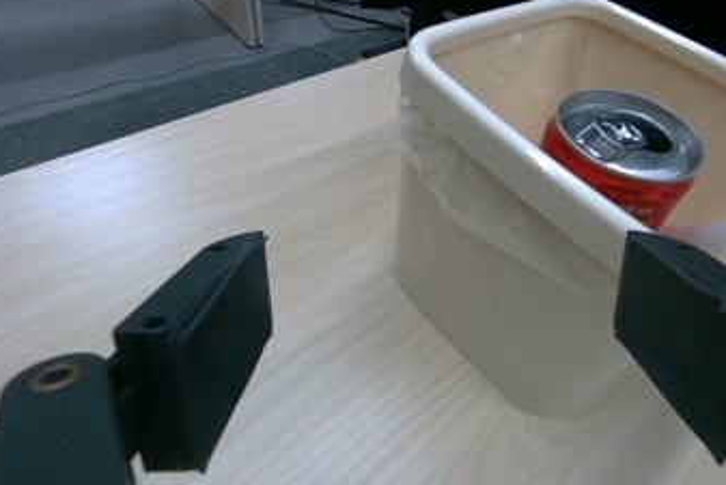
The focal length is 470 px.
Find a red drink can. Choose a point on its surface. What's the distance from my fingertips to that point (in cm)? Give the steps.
Where the fingertips would meet: pixel (449, 257), depth ~ 11.4 cm
Red drink can: pixel (623, 154), depth ~ 16.5 cm
Forward = object depth - fingertip depth = 16.5 - 11.4 = 5.1 cm
Right of the fingertips ~ 6.6 cm
Down from the fingertips ~ -3.3 cm
Distance = sqrt(forward**2 + right**2 + down**2) = sqrt(5.1**2 + 6.6**2 + (-3.3)**2) = 9.0 cm
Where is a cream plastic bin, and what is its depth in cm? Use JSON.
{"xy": [481, 248], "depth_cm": 20.9}
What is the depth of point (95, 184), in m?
0.322
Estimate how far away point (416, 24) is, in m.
1.605
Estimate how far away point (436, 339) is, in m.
0.278
